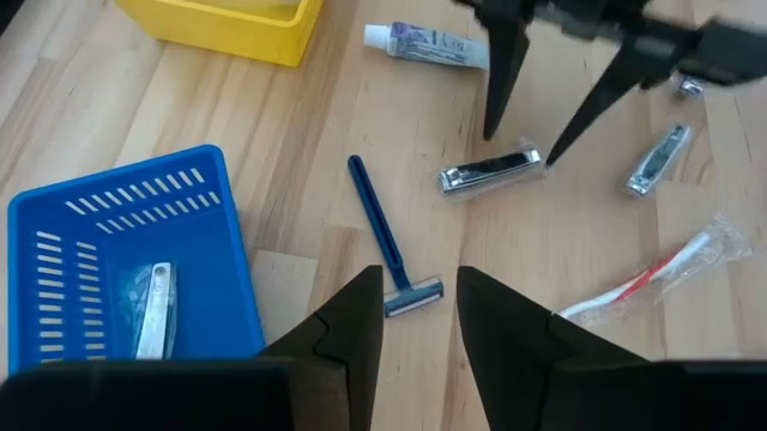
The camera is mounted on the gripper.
Gripper needs to go left or right to reach the yellow tray at (222, 24)?
Options: left | right
left
Is the blue tray at (126, 269) beyond where the jaws end up after a 20 cm advance along their pointing direction?
Options: Yes | No
No
Horizontal alignment with the blue tray at (126, 269) requires moving which way, left or right?
Options: left | right
left
How far to go forward till I'm level with the yellow tray at (222, 24)?
Options: 10.4 cm | 5.2 cm | 20.7 cm | 2.6 cm
20.7 cm
What is the vertical displacement of the yellow tray at (222, 24) from the gripper axis in the tool frame?
Options: up 9.2 cm | down 9.2 cm
up 9.2 cm
